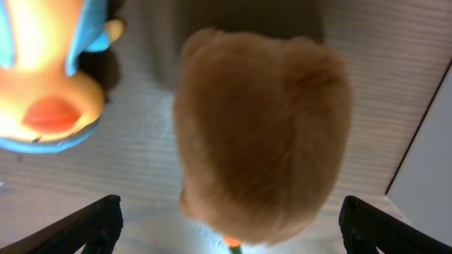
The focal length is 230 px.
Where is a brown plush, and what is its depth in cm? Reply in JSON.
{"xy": [263, 103], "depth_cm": 7.1}
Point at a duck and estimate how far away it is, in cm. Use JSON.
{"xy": [52, 99], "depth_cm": 10.4}
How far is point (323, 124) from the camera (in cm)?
7.1
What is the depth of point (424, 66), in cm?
14.6
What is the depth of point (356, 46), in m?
0.140
